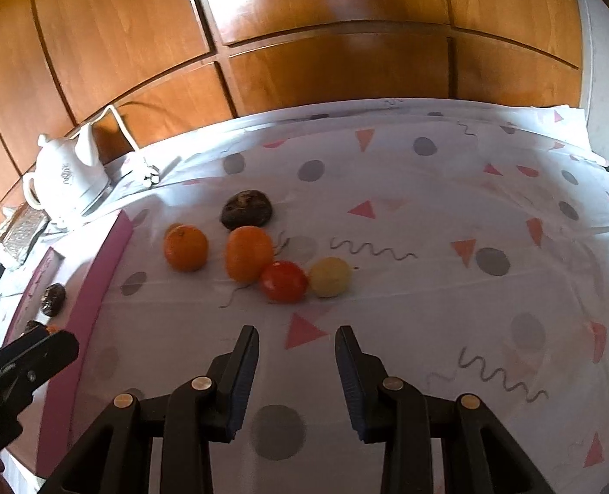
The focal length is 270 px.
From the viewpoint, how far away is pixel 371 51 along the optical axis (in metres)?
0.333

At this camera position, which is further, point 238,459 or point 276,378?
point 276,378

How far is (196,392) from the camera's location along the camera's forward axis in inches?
2.64

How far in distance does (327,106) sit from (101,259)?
0.387m

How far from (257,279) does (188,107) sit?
1.311 feet

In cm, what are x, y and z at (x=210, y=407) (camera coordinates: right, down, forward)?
(-2.8, 4.7, 6.5)

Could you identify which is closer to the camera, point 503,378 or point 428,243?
point 503,378

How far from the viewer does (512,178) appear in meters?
0.233

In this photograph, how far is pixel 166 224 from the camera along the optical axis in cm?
26.9

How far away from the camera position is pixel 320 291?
16.6cm

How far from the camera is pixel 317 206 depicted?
9.74 inches

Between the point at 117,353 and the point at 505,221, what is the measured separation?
0.346 metres

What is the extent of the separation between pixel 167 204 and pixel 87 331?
18.1 centimetres

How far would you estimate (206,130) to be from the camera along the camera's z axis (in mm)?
407

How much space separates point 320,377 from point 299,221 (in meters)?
0.139

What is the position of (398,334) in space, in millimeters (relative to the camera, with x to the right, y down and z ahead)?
(56, 52, 146)

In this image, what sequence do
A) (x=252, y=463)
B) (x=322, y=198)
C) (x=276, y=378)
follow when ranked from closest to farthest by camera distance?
(x=252, y=463)
(x=276, y=378)
(x=322, y=198)

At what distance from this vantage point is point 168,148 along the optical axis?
1.384 ft

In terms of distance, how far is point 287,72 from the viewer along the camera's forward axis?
36.9 cm

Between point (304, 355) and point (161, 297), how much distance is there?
0.129m

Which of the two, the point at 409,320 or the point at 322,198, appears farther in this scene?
the point at 322,198

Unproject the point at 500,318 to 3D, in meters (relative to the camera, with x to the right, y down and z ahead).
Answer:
(0.128, 0.044, 0.135)

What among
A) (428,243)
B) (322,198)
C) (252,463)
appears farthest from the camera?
(322,198)
